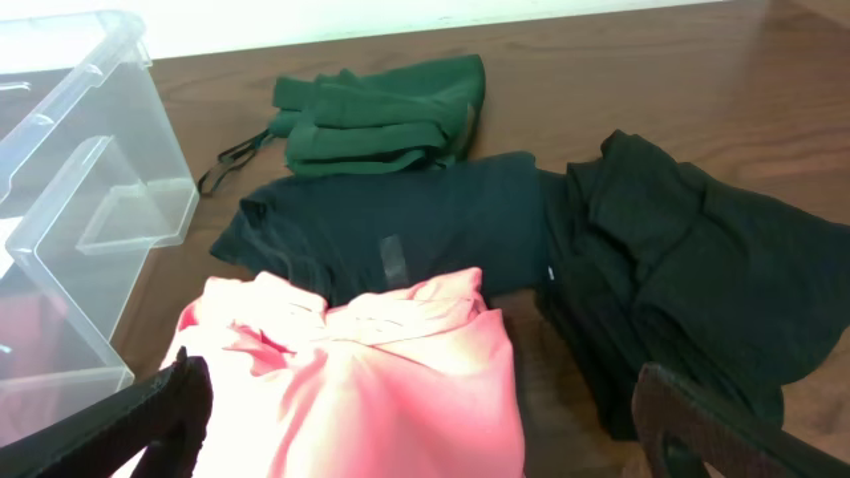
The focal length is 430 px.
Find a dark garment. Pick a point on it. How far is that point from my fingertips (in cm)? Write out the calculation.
Where the fingertips would meet: at (420, 395), depth ≈ 9.5 cm
Dark garment: at (355, 234), depth ≈ 26.2 cm
Forward = object depth - fingertip depth = 26.2 - 9.5 = 16.7 cm
Right of the fingertips ≈ -4.0 cm
Down from the fingertips ≈ -3.7 cm
Straight-line distance = √(forward² + right² + down²) = √(16.7² + (-4.0)² + (-3.7)²) = 17.6 cm
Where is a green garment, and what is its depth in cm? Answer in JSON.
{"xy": [388, 121], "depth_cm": 30.0}
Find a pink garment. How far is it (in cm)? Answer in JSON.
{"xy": [364, 392], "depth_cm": 19.0}
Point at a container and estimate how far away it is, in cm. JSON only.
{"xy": [98, 194], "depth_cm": 23.7}
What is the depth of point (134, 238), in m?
0.278
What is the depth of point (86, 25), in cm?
27.3
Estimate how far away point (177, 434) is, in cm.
8.4
